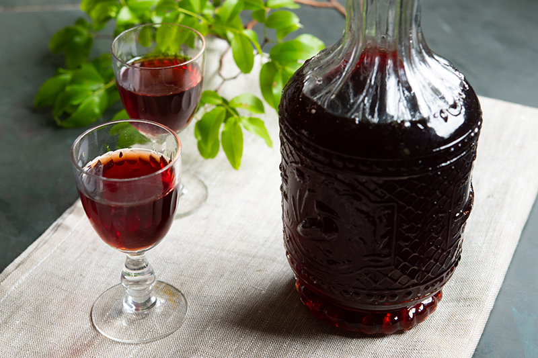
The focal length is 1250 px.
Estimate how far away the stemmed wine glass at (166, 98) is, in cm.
72.9
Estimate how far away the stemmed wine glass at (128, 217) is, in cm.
65.3
